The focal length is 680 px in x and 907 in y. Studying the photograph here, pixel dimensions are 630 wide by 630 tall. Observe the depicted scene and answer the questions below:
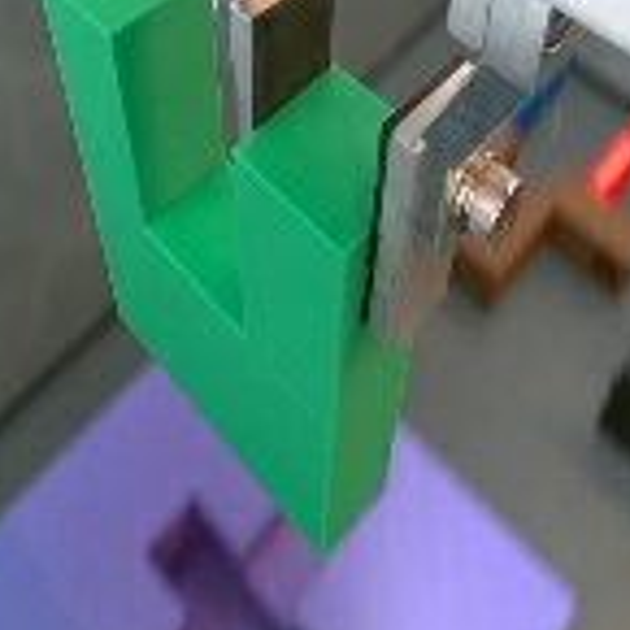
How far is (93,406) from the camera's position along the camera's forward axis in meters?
0.430

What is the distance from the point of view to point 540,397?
0.445 metres

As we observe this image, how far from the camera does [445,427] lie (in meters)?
0.431

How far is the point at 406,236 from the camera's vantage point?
12.3cm

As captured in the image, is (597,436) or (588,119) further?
(588,119)

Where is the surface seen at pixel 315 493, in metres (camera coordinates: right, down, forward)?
(0.000, 0.036, 0.182)

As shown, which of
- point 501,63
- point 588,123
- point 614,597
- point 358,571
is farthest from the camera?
point 588,123

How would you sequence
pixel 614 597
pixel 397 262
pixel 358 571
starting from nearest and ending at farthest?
1. pixel 397 262
2. pixel 358 571
3. pixel 614 597

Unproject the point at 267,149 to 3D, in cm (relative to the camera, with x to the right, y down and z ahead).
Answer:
(-1.0, -2.5, 14.0)

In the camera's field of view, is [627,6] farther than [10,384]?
No

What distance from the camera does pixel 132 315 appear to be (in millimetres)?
228

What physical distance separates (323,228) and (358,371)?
0.113 ft

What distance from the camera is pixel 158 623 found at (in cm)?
31.1

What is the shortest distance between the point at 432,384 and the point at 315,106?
0.316m

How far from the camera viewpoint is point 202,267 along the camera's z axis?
0.610ft

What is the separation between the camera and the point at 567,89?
0.596m

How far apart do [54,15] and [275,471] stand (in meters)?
0.108

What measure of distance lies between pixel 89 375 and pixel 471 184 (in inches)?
14.67

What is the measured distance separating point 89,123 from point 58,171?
271mm

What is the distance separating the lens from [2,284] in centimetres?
41.8

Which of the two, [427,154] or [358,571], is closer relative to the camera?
[427,154]

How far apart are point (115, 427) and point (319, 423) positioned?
0.741ft

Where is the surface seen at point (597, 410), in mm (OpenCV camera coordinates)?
(182, 47, 441)
